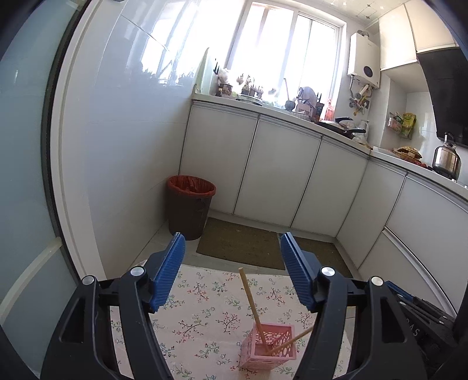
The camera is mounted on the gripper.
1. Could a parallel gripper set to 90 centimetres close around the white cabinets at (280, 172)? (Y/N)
Y.
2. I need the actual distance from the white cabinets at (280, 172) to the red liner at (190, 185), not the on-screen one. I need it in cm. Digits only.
53.8
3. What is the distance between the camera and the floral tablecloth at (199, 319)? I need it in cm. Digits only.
31.6
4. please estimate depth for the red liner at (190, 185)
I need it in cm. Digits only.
103.5
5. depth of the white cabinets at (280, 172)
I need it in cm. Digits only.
105.2
